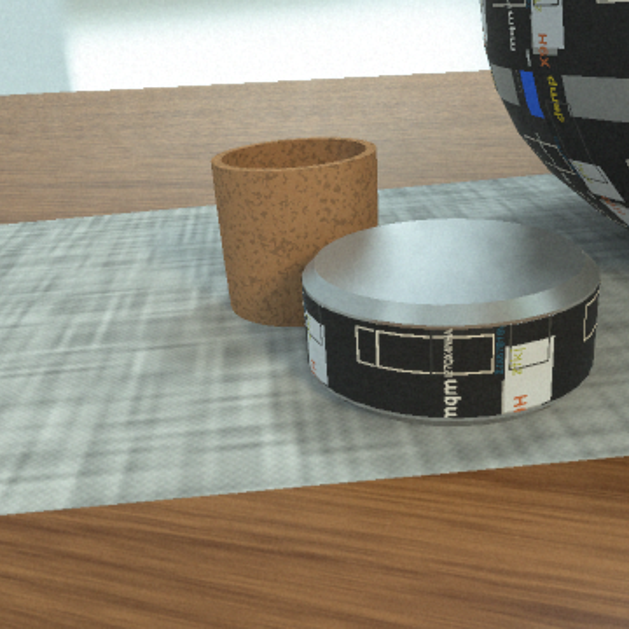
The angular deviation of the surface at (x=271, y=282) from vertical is 2 deg.
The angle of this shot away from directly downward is 67 deg.
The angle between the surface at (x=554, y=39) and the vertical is 7 deg.
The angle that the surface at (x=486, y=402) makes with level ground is 90 deg.
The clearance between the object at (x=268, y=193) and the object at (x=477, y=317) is 5 mm.
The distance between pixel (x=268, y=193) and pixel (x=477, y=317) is 94 mm.
